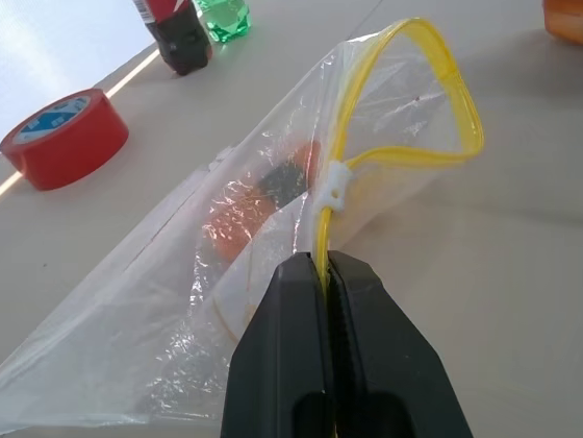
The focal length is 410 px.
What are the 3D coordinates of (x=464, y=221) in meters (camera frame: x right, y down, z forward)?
(0.080, 0.001, 0.191)

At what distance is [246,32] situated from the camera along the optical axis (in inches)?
22.54

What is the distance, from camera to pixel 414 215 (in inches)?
7.97

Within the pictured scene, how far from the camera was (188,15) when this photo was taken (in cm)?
46.3

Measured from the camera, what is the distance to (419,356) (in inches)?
2.55

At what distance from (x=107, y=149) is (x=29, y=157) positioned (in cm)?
7.2

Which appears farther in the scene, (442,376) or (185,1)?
(185,1)

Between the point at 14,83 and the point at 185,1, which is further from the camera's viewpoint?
the point at 14,83

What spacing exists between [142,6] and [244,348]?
46.6 cm

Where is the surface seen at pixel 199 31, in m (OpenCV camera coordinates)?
(-0.109, -0.221, 0.485)

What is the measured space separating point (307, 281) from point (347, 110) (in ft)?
0.167

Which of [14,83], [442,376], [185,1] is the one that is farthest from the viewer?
[14,83]

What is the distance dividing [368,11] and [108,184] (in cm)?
33.2

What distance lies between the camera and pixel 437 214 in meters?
0.199

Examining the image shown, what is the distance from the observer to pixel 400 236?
0.645ft

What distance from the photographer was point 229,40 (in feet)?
1.873

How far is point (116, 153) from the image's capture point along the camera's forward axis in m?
0.425

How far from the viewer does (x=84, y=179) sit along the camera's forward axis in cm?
40.1

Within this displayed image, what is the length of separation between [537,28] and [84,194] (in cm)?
39.4

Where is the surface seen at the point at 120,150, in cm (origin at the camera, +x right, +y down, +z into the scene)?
(-18.1, -7.2, 42.9)

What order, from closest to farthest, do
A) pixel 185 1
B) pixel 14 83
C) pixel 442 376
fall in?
pixel 442 376
pixel 185 1
pixel 14 83

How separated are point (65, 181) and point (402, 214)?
1.099 feet
